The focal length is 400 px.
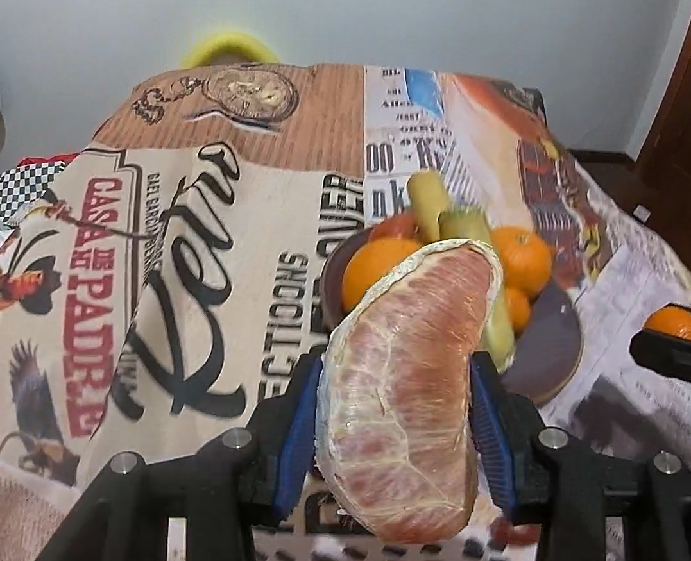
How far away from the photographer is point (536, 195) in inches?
15.72

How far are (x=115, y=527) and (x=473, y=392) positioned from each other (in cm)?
9.4

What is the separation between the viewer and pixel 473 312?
0.12 metres

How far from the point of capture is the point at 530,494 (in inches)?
2.43

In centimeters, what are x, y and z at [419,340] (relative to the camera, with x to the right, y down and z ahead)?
(2.1, 1.7, 10.9)

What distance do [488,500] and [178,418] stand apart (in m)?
0.18

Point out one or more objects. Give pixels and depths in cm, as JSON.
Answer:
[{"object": "worktop", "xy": [190, 260], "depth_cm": 27.9}, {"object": "plate", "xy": [550, 356], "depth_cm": 24.3}, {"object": "pomelo wedge", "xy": [409, 401], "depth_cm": 10.0}]

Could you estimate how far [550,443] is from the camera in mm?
69

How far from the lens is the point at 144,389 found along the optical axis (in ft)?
0.67

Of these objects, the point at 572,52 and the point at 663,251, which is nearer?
the point at 663,251

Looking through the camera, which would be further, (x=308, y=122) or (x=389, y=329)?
(x=308, y=122)

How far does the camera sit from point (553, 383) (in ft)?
0.71

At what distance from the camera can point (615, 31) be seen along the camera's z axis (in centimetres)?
120.5

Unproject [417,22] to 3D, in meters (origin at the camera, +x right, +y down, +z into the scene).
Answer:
(0.219, -0.873, 1.116)

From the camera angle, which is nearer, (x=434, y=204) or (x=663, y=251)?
(x=434, y=204)

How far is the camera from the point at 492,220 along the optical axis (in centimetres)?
35.9

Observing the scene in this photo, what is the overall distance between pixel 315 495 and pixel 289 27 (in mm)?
1266
